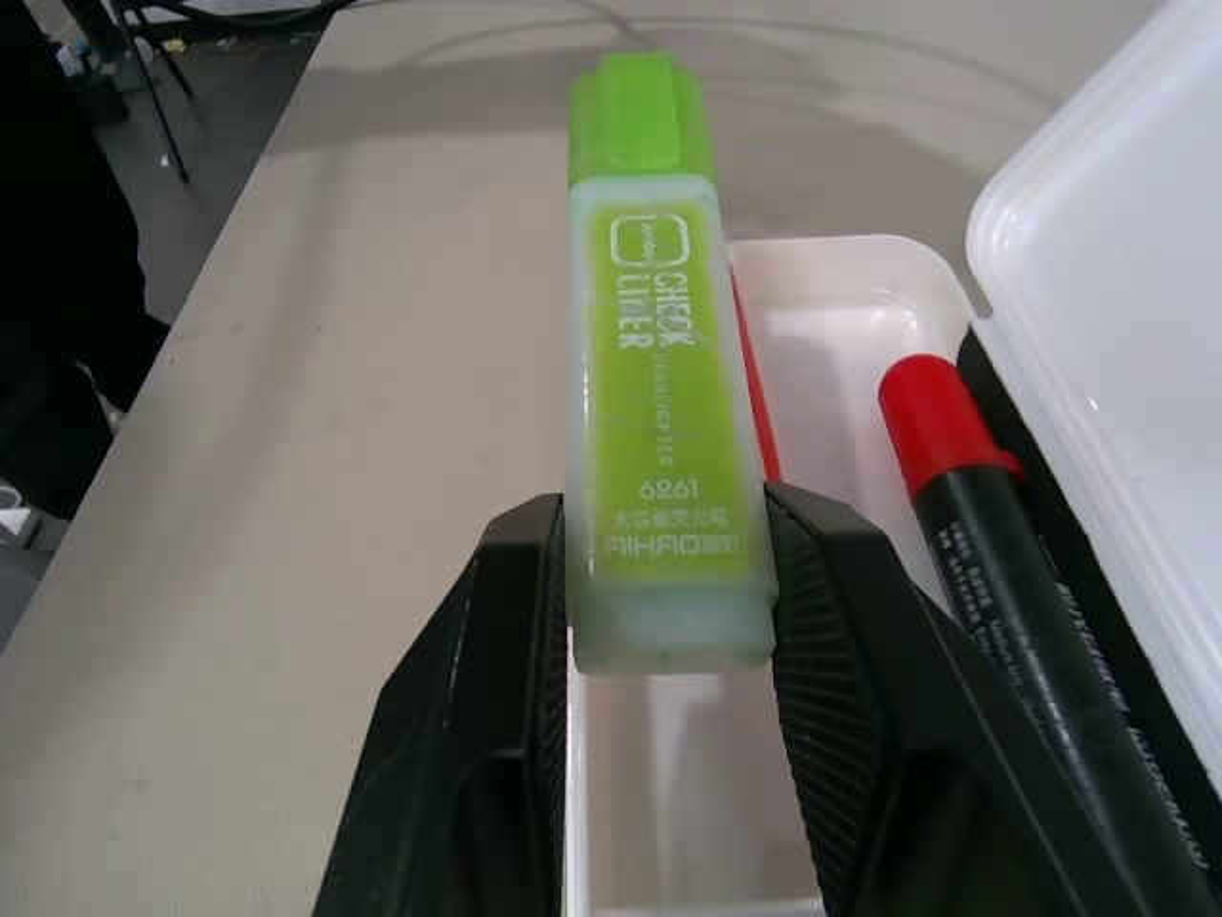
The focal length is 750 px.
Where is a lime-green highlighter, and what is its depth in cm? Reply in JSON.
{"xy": [669, 564], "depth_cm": 8.7}
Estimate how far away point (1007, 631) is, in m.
0.126
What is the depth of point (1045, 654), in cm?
12.0
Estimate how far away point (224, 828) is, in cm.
13.0
